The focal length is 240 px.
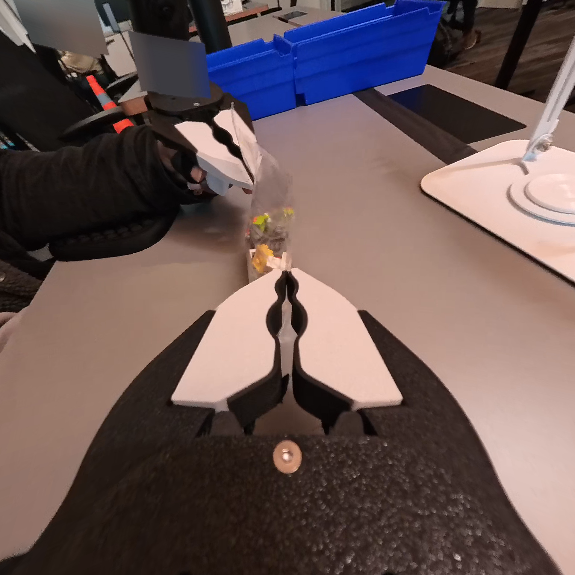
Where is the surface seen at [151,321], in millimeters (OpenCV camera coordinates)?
(-139, 35, 247)

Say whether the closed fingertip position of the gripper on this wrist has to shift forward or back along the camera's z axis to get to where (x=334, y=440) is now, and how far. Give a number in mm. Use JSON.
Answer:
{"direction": "back", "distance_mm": 92}

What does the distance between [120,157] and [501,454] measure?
458mm

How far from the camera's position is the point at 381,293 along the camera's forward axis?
218 mm

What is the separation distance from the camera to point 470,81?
1.511ft

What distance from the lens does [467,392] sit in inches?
6.32

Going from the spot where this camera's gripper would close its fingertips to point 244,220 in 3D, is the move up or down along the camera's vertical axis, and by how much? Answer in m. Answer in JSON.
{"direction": "up", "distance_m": 0.082}

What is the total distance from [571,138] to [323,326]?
0.450m

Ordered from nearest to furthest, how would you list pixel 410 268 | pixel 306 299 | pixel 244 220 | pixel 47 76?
pixel 306 299 < pixel 410 268 < pixel 244 220 < pixel 47 76

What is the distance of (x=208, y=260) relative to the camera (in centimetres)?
28.9

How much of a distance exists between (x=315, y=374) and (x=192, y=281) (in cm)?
23.4

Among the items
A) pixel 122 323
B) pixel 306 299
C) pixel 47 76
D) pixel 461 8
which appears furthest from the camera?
pixel 461 8

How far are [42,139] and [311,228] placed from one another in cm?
101.4

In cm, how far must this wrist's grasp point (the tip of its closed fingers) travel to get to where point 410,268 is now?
14.4

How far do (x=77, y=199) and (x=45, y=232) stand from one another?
0.242 feet

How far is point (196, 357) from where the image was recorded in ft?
0.249

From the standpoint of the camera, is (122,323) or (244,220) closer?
(122,323)

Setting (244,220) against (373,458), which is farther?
(244,220)

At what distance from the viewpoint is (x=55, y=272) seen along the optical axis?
0.330 m

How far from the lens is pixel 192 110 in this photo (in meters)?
0.234

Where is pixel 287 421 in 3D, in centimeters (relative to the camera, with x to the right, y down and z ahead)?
(0.0, 9.4, 17.0)

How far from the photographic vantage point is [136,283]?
0.287m

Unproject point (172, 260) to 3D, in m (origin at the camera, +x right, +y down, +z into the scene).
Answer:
(-0.144, -0.034, 0.302)

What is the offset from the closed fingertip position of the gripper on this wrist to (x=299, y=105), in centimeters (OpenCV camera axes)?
(2.7, -41.0, 41.0)

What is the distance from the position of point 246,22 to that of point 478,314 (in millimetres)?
1863

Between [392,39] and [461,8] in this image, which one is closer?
[392,39]

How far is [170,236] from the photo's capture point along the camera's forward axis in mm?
333
